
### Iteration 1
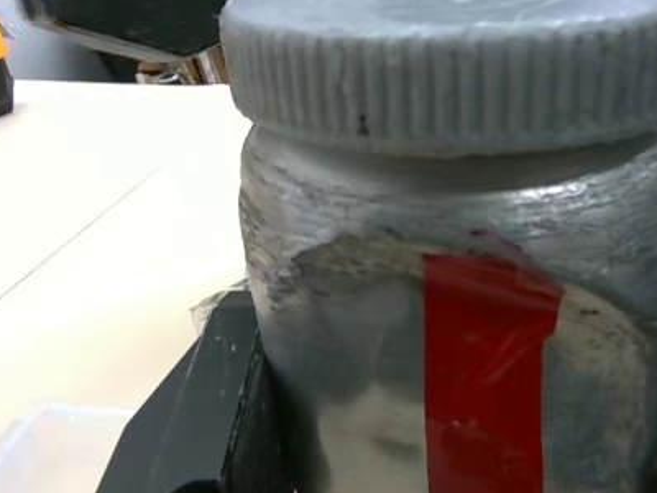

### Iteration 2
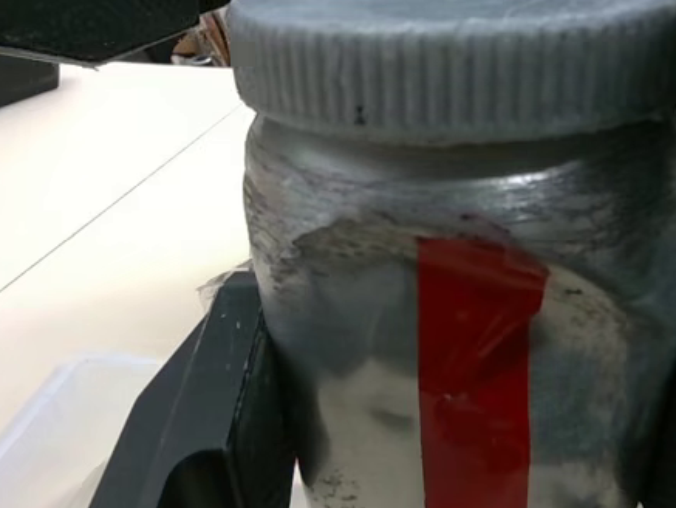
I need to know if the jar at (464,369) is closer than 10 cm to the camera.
Yep.
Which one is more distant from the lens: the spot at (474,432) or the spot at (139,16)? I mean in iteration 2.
The spot at (139,16).
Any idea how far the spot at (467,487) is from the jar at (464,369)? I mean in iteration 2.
1.6 cm.
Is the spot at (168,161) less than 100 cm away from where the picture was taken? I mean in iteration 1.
Yep.
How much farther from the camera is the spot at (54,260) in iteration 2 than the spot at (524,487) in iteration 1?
32.3 cm.
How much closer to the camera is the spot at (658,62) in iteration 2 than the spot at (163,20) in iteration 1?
4.0 cm.
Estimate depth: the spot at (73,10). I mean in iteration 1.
7.6 cm.
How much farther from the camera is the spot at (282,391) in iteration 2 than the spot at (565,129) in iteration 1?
2.5 cm.
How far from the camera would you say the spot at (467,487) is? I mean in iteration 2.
6.8 cm.
